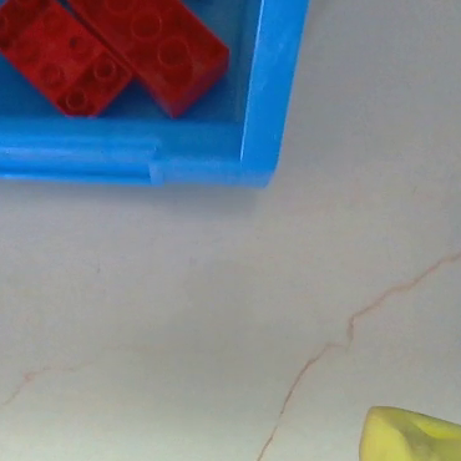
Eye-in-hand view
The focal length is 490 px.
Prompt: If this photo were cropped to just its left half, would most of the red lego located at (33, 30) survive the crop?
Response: Yes

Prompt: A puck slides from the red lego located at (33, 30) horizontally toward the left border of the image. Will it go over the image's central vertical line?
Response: No

